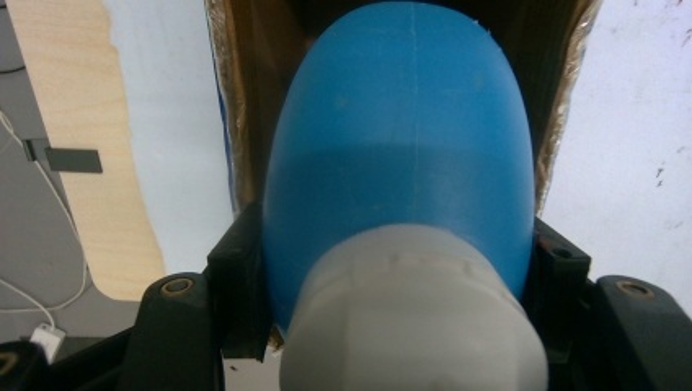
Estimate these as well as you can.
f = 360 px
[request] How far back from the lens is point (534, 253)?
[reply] 81 mm
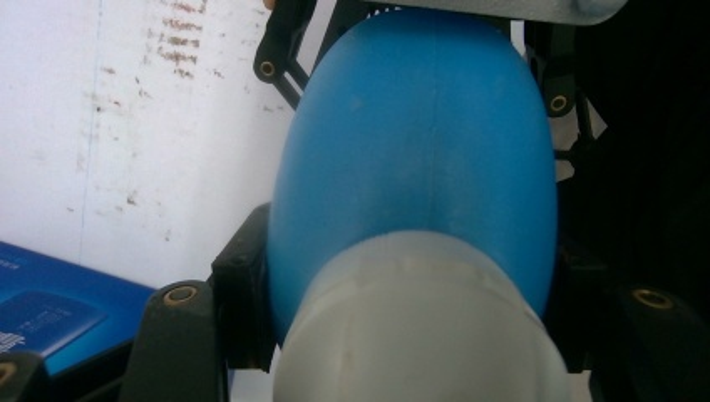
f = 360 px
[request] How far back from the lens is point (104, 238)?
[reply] 320 mm
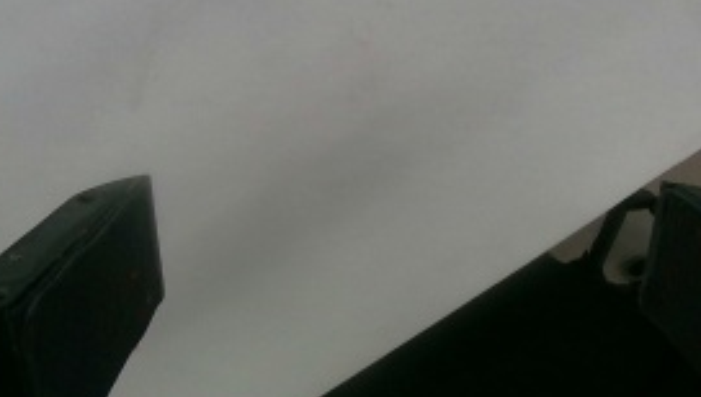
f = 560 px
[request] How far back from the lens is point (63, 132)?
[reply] 169 mm
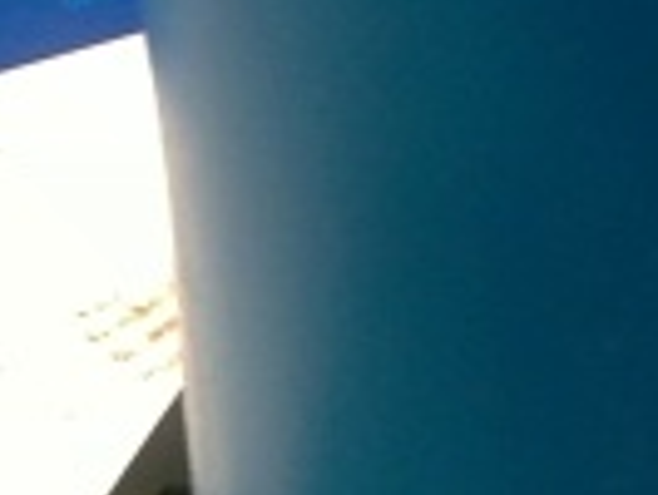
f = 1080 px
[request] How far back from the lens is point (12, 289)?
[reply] 279 mm
